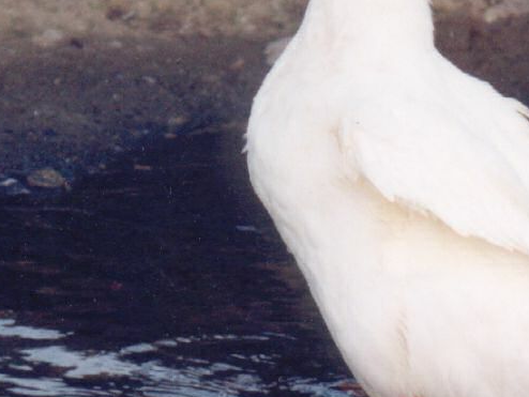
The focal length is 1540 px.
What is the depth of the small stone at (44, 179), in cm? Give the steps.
Edge pixels: (26, 180), (66, 180)
True span ≈ 12.2 cm
Apparent span = 66 - 26 = 40 px
Depth = focal length × true span / apparent span = 1540 × 12.2 / 40 = 469.7 cm
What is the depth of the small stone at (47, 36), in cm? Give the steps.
Edge pixels: (33, 41), (64, 34)
True span ≈ 11.1 cm
Apparent span = √((64 - 33)² + (41 - 34)²) = 32 px
Depth = focal length × true span / apparent span = 1540 × 11.1 / 32 = 534.2 cm
